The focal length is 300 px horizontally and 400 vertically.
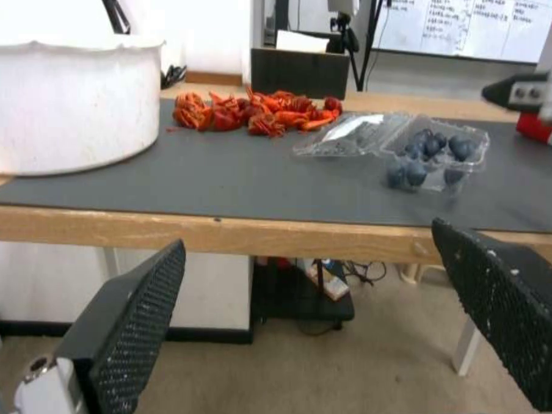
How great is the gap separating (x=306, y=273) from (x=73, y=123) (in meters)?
1.145

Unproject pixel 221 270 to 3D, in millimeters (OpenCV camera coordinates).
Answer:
(-188, 167, 1036)

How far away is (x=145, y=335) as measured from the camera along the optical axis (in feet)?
0.285

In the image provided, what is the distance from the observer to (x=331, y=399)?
99.3cm

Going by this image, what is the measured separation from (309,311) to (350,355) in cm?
19.9

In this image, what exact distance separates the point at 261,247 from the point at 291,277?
1.108 metres

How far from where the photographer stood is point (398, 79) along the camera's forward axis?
2850mm

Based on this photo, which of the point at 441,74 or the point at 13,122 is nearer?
the point at 13,122

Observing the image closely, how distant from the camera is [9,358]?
41.54 inches

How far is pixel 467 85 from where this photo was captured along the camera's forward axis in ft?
9.391

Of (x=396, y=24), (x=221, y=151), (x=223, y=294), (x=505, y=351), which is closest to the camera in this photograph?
(x=505, y=351)

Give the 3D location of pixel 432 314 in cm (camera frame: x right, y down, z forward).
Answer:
(71.8, 37.0, 134.1)

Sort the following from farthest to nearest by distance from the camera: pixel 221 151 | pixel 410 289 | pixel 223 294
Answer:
pixel 410 289, pixel 223 294, pixel 221 151

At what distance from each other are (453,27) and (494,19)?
0.342 metres

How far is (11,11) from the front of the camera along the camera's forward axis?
2.519 feet

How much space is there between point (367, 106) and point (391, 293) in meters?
0.951

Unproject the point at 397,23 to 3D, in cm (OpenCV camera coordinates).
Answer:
(101.9, -114.8, 246.8)

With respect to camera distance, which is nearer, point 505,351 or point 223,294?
point 505,351

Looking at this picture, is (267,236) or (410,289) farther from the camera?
(410,289)

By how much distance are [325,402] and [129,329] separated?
3.413ft

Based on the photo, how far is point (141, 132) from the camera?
0.328 m

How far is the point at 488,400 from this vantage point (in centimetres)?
102.7

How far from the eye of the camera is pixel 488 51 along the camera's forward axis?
8.370 feet
